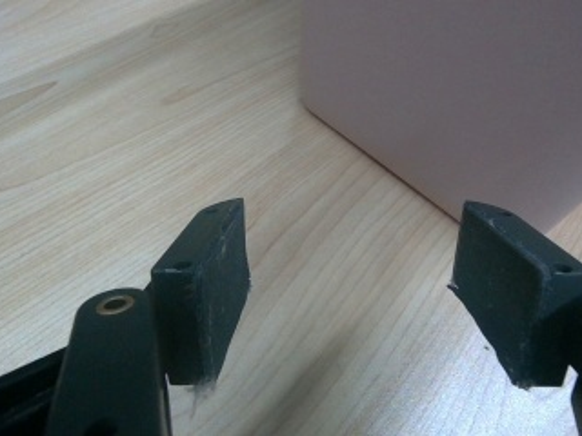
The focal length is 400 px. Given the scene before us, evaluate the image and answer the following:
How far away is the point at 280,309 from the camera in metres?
0.160

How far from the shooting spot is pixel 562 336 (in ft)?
0.237

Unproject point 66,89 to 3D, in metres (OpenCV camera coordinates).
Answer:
(-0.125, -0.072, 0.227)

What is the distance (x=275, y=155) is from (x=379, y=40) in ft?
0.249

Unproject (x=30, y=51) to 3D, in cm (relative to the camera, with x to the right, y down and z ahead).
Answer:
(-15.5, -9.9, 24.5)

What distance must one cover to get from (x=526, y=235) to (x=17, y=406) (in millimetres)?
99

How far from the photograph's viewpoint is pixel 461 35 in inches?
5.10

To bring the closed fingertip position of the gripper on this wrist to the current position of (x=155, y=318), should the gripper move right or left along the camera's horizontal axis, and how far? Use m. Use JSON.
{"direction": "left", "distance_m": 0.041}

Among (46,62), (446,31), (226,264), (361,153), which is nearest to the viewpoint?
(226,264)

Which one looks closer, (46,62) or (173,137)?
(173,137)

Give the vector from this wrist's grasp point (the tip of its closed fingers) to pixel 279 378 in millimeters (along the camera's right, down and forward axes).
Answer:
(-21, 52, 33)

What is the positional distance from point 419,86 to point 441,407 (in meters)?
0.124

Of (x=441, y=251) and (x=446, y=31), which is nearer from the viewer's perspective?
(x=446, y=31)

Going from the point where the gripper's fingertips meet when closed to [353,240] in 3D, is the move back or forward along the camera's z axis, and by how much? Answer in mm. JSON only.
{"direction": "forward", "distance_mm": 66}

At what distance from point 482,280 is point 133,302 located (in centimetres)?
7.6

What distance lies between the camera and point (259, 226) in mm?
182

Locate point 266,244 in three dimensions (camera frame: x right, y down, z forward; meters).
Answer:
(-0.011, 0.012, 0.177)

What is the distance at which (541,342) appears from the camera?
7.3 centimetres

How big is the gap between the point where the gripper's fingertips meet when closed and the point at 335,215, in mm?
74

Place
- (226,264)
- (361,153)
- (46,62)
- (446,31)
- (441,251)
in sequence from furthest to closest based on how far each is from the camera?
(46,62) → (361,153) → (441,251) → (446,31) → (226,264)

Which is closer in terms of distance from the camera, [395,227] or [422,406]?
[422,406]

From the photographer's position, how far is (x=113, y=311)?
0.227 feet

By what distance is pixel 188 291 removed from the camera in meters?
0.073

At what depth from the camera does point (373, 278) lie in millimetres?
169

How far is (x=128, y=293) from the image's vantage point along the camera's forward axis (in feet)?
0.242

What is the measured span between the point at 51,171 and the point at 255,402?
0.145 metres

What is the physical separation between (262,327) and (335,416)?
0.138ft
